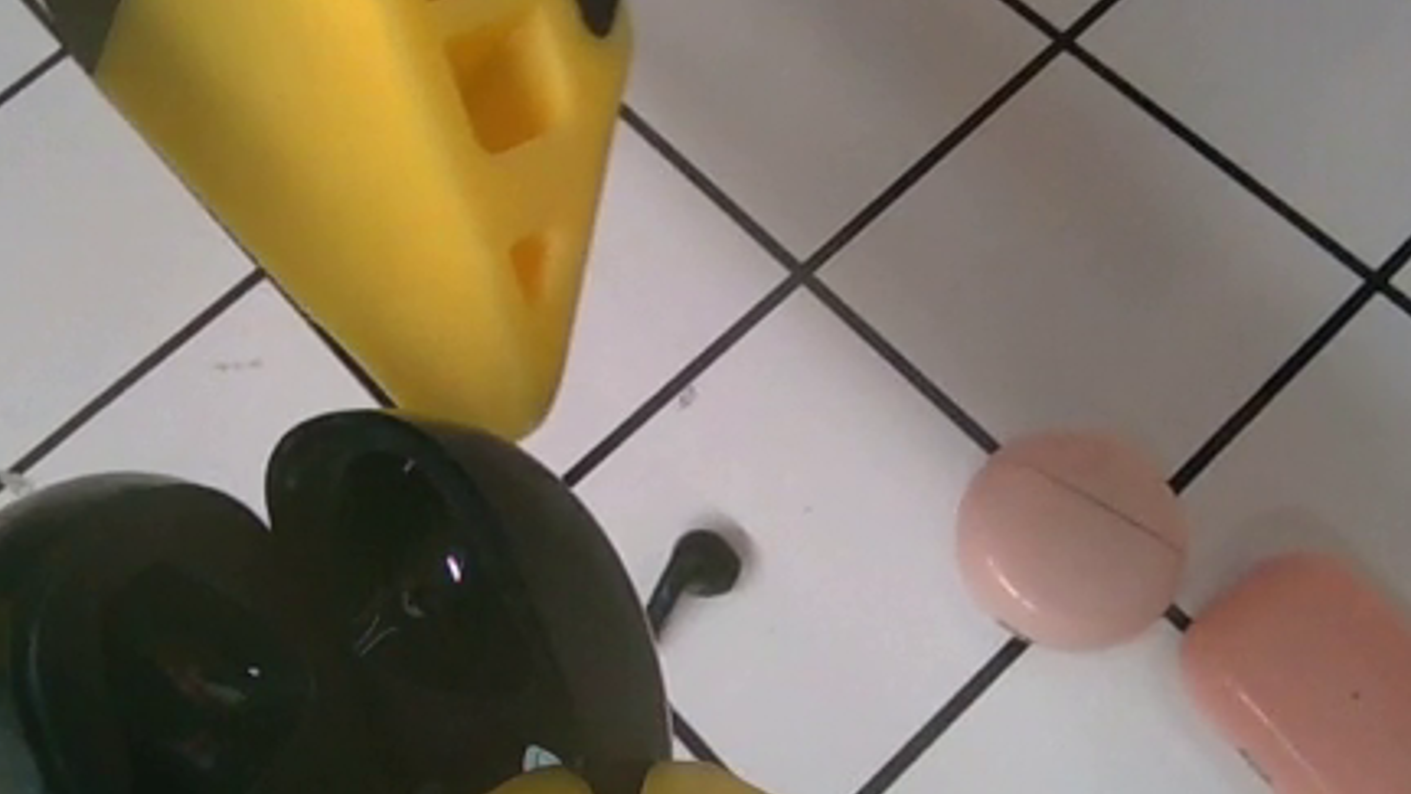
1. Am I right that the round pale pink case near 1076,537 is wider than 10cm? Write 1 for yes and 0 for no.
0
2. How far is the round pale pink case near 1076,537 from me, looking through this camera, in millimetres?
281
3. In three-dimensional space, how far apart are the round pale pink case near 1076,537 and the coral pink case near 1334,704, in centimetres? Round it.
6
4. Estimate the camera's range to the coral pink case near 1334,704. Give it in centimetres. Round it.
26
